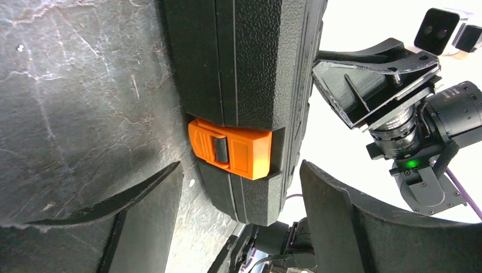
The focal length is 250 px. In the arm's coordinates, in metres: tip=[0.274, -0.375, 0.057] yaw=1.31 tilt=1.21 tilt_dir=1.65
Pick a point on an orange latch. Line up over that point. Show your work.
Orange latch: at (233, 148)
Going straight down, the gripper lands at: (241, 167)
Offset right in the image ≈ 0.003 m
Offset up in the image ≈ 0.010 m
Image right, in the arm's axes = (cos(yaw), sin(yaw)) = (cos(1.31), sin(1.31)) = (0.258, 0.966)
Image up, in the arm's axes = (-sin(yaw), cos(yaw)) = (-0.966, 0.258)
Move = offset right × image right + offset up × image up = 0.003 × (0.258, 0.966) + 0.010 × (-0.966, 0.258) = (-0.009, 0.005) m
New position = tip + move = (0.274, -0.375) + (-0.009, 0.005) = (0.265, -0.370) m
Distance to move = √((-0.009)² + 0.005²) = 0.010 m
Already lined up (within 0.02 m)? 0.010 < 0.02, so yes
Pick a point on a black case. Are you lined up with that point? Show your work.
Black case: at (245, 42)
Going straight down, the gripper lands at: (241, 167)
Offset right in the image ≈ -0.002 m
Offset up in the image ≈ 0.073 m
Image right, in the arm's axes = (cos(yaw), sin(yaw)) = (cos(1.31), sin(1.31)) = (0.258, 0.966)
Image up, in the arm's axes = (-sin(yaw), cos(yaw)) = (-0.966, 0.258)
Move = offset right × image right + offset up × image up = -0.002 × (0.258, 0.966) + 0.073 × (-0.966, 0.258) = (-0.071, 0.017) m
New position = tip + move = (0.274, -0.375) + (-0.071, 0.017) = (0.203, -0.358) m
Distance to move = √((-0.071)² + 0.017²) = 0.073 m
Lined up (within 0.02 m)? 0.073 ≥ 0.02, so no
